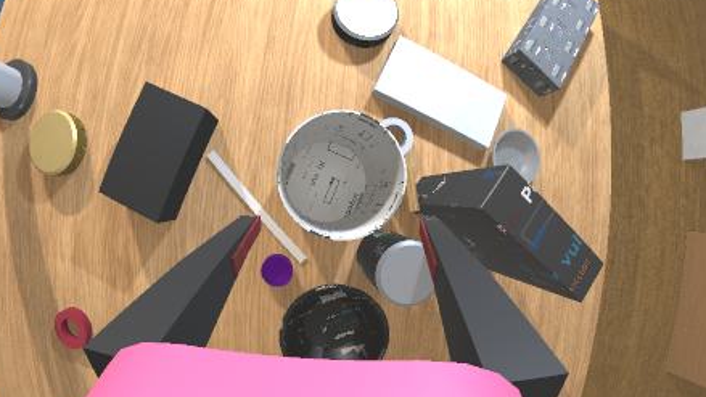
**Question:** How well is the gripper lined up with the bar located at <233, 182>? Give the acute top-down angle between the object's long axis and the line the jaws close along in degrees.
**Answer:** 47

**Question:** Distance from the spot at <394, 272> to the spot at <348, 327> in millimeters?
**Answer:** 152

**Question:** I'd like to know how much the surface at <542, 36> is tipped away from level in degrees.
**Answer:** 0

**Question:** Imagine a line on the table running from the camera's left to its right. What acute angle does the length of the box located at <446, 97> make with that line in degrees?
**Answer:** 24

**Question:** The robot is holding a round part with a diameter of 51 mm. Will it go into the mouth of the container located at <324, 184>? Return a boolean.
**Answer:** true

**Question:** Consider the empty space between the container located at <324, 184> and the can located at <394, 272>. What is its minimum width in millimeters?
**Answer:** 31

